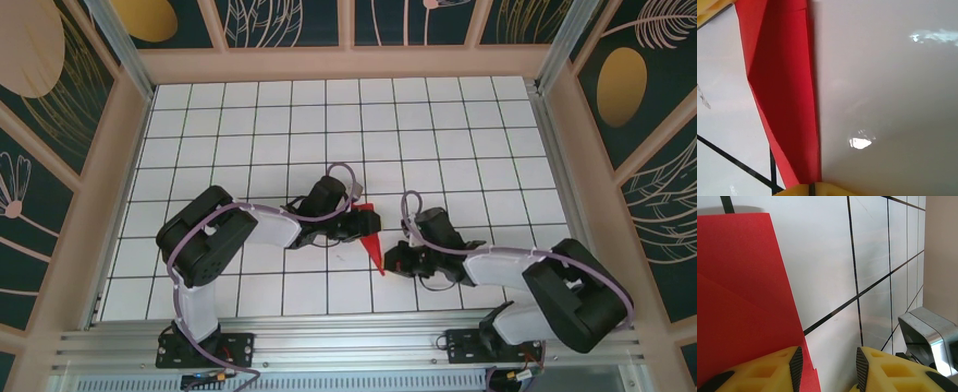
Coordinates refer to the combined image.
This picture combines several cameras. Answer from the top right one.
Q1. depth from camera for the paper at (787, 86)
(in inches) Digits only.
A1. 3.5

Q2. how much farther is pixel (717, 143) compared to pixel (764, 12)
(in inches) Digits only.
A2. 2.4

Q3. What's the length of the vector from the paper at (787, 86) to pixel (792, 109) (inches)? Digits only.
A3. 0.3

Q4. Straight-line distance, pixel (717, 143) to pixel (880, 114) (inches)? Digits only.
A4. 4.3

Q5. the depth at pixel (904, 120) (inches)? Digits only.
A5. 2.7

